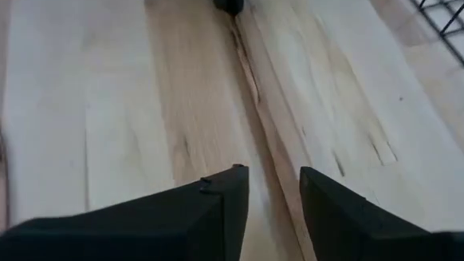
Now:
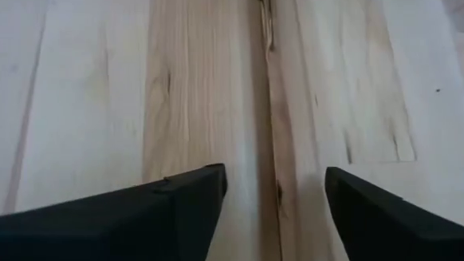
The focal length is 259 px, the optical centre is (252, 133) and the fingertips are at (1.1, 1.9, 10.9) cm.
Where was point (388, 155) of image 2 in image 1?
[373, 161]
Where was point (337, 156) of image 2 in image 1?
[332, 173]
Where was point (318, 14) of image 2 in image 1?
[289, 60]
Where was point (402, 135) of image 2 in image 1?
[380, 142]
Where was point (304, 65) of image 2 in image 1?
[288, 104]
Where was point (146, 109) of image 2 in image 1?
[173, 172]
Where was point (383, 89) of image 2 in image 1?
[356, 109]
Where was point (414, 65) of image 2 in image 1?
[377, 83]
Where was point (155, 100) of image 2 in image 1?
[179, 164]
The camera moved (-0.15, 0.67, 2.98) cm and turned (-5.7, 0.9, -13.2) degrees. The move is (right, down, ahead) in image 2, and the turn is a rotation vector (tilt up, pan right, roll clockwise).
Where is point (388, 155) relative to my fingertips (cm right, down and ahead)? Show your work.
Match in image 1: (373, 161)
Lens distortion: small
With the camera's turn undone = (373, 161) rotated by (5.7, -0.9, 13.2) degrees = (360, 161)
Disparity in x = 360 - 388 = -28 px
Pixels from centre = 360 - 252 = 108 px
Depth = (focal length * move right - pixels from centre * move ahead) / disparity = (259 * (-0.15) - 108 * 2.98) / (-28) = (-38.85 - 321.84) / (-28) = -360.69 / (-28) = 12.9 cm
Right of the camera = (x - centre x) * depth / focal length = (388 - 252) * 12.9 / 259 = 6.8 cm
Down from the camera = (y - centre y) * depth / focal length = (155 - 133) * 12.9 / 259 = 1.1 cm
Offset = (right, down, depth) - fingertips = (6.8, 1.1, 12.9) - (1.1, 1.9, 10.9) = (5.7, -0.8, 2.0) cm
If I closed now, would that point be between the fingertips? no
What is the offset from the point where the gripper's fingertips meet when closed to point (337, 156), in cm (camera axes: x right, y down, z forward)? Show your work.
Match in image 1: (332, 173)
Lens distortion: small
With the camera's turn undone = (332, 173) rotated by (5.7, -0.9, 13.2) degrees = (318, 163)
Disparity in x = 318 - 337 = -19 px
Pixels from centre = 318 - 252 = 66 px
Depth = (focal length * move right - pixels from centre * move ahead) / disparity = (259 * (-0.15) - 66 * 2.98) / (-19) = (-38.85 - 196.68) / (-19) = -235.53 / (-19) = 12.4 cm
Right of the camera = (x - centre x) * depth / focal length = (337 - 252) * 12.4 / 259 = 4.1 cm
Down from the camera = (y - centre y) * depth / focal length = (156 - 133) * 12.4 / 259 = 1.1 cm
Offset = (right, down, depth) - fingertips = (4.1, 1.1, 12.4) - (1.1, 1.9, 10.9) = (3.0, -0.8, 1.5) cm
If I closed now, would that point be between the fingertips? no
